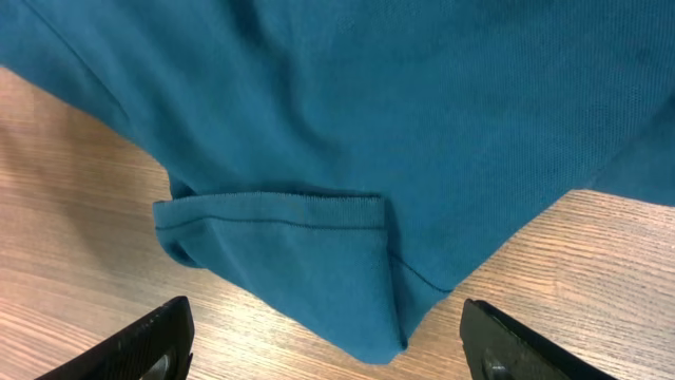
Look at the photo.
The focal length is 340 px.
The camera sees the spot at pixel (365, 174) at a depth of 0.208 meters.
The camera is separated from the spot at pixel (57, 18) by 0.256 meters.
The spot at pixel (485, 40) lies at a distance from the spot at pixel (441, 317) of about 0.164 meters.
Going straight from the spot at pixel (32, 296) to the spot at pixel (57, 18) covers 0.253 meters.
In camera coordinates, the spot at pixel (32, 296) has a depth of 0.323 meters.
